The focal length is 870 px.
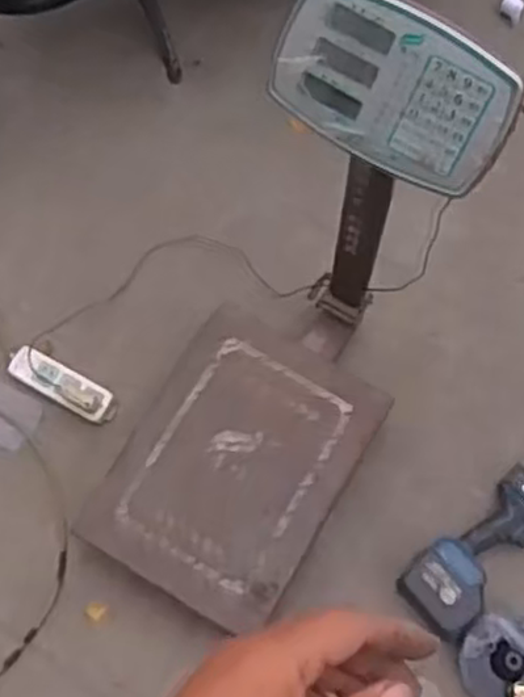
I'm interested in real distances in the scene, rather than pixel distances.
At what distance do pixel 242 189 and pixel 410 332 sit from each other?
392 mm

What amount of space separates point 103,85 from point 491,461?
0.99 m

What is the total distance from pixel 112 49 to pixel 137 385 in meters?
0.66

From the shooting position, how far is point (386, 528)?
1389mm

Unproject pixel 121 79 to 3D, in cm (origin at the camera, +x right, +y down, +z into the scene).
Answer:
(-26.7, -51.1, 165.2)

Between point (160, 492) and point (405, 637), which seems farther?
point (160, 492)

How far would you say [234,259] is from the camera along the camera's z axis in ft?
4.98

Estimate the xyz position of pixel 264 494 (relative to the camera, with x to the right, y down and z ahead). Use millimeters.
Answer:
(5, 212, 1296)

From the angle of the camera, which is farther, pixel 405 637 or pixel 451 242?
pixel 451 242

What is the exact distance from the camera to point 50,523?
137.6 cm

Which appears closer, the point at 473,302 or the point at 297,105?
the point at 297,105

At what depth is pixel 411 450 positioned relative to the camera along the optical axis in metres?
1.42

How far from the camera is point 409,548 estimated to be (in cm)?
137.8

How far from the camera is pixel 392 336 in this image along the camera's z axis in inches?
56.82

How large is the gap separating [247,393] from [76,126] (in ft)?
2.19

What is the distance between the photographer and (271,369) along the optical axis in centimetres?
134.7

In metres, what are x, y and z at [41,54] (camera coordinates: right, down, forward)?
(-0.418, -0.558, 1.656)

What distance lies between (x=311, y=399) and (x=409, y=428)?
0.20m

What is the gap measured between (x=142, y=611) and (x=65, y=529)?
17.4cm

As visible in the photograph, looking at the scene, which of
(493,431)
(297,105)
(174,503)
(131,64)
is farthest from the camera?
(131,64)

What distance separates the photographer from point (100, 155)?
64.16 inches

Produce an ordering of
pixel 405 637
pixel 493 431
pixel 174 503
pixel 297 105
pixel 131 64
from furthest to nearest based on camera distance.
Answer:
pixel 131 64 → pixel 493 431 → pixel 174 503 → pixel 297 105 → pixel 405 637

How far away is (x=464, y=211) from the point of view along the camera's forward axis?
1.44 m
